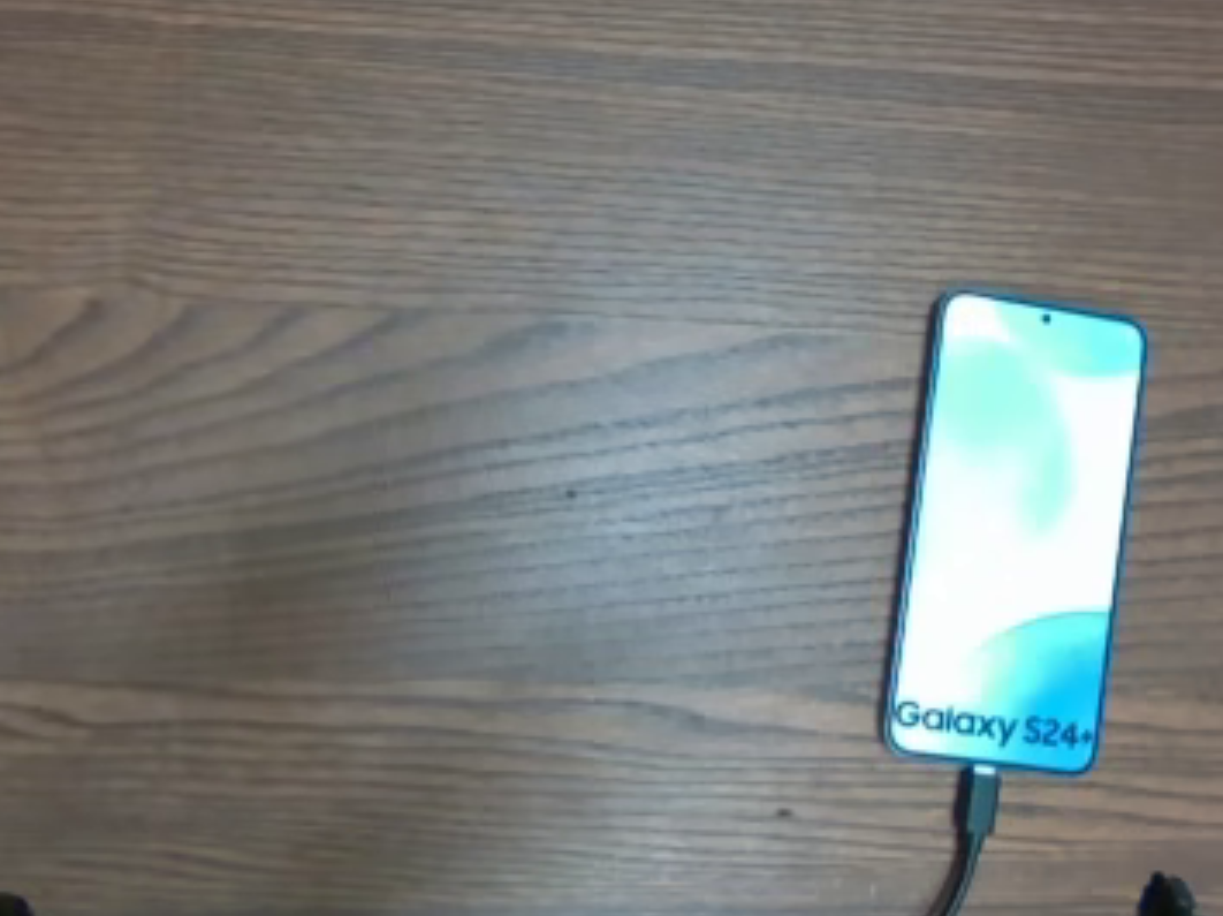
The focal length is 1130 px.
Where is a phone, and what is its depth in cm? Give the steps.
Position in the image: (1034, 378)
Edges: (988, 761), (1045, 305)
Apparent span = √((1045 − 988)² + (761 − 305)²) = 460 px
Physical span ≈ 15.7 cm
Depth = focal length × physical span ÷ apparent span = 1130 × 15.7 ÷ 460 = 38.6 cm
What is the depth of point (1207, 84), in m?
0.401
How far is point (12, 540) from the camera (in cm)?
35.4
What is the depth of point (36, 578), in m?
0.355
